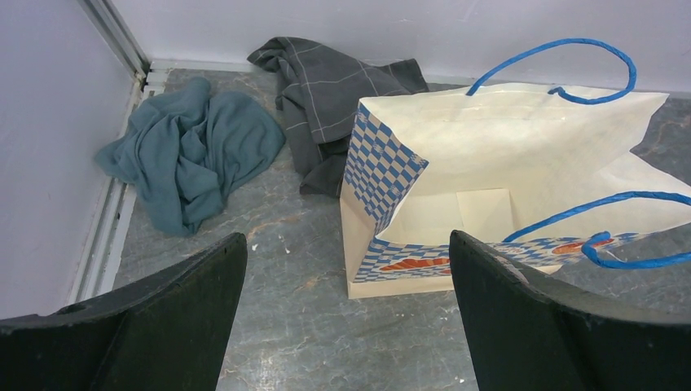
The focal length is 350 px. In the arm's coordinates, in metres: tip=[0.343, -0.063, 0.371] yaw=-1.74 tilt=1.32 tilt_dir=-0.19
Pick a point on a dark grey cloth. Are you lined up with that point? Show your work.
Dark grey cloth: at (334, 90)
Spot straight below the gripper: (330, 323)
Gap right in the picture ≈ 0.000 m
Gap up in the picture ≈ 0.334 m
Picture right, in the arm's axes = (cos(yaw), sin(yaw)) = (cos(-1.74), sin(-1.74)) = (-0.168, -0.986)
Picture up, in the arm's axes = (-sin(yaw), cos(yaw)) = (0.986, -0.168)
Move = gap right * picture right + gap up * picture up = 0.000 * (-0.168, -0.986) + 0.334 * (0.986, -0.168) = (0.329, -0.056) m
New position = tip + move = (0.343, -0.063) + (0.329, -0.056) = (0.672, -0.119) m
Length of the move = sqrt(0.329^2 + (-0.056)^2) = 0.334 m
Lined up (within 0.02 m)? 0.334 >= 0.02, so no
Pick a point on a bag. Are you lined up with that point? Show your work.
Bag: at (489, 155)
Spot straight below the gripper: (330, 323)
Gap right in the picture ≈ 0.181 m
Gap up in the picture ≈ 0.171 m
Picture right, in the arm's axes = (cos(yaw), sin(yaw)) = (cos(-1.74), sin(-1.74)) = (-0.168, -0.986)
Picture up, in the arm's axes = (-sin(yaw), cos(yaw)) = (0.986, -0.168)
Move = gap right * picture right + gap up * picture up = 0.181 * (-0.168, -0.986) + 0.171 * (0.986, -0.168) = (0.138, -0.207) m
New position = tip + move = (0.343, -0.063) + (0.138, -0.207) = (0.481, -0.270) m
Length of the move = sqrt(0.138^2 + (-0.207)^2) = 0.249 m
Lined up (within 0.02 m)? 0.249 >= 0.02, so no
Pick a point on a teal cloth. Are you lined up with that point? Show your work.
Teal cloth: at (187, 151)
Spot straight below the gripper: (330, 323)
Gap right in the picture ≈ -0.199 m
Gap up in the picture ≈ 0.215 m
Picture right, in the arm's axes = (cos(yaw), sin(yaw)) = (cos(-1.74), sin(-1.74)) = (-0.168, -0.986)
Picture up, in the arm's axes = (-sin(yaw), cos(yaw)) = (0.986, -0.168)
Move = gap right * picture right + gap up * picture up = -0.199 * (-0.168, -0.986) + 0.215 * (0.986, -0.168) = (0.245, 0.160) m
New position = tip + move = (0.343, -0.063) + (0.245, 0.160) = (0.588, 0.097) m
Length of the move = sqrt(0.245^2 + 0.160^2) = 0.293 m
Lined up (within 0.02 m)? 0.293 >= 0.02, so no
